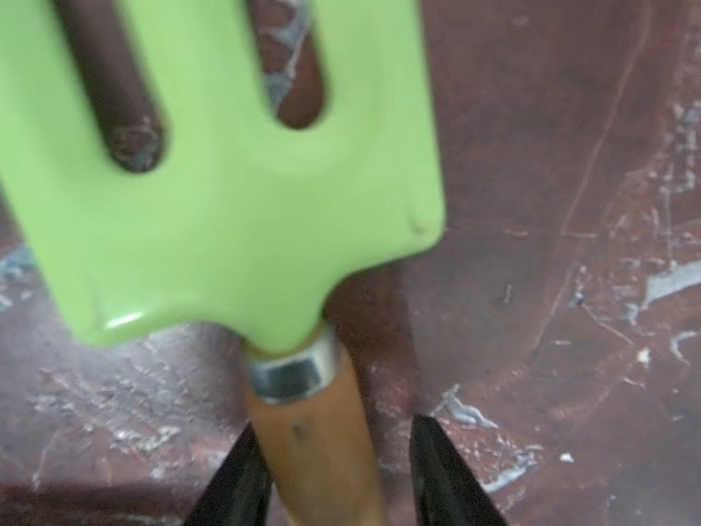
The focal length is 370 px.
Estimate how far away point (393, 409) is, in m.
0.10
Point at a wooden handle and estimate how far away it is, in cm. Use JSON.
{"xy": [312, 433], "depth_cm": 7.2}
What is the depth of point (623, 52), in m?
0.07
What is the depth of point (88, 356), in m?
0.08
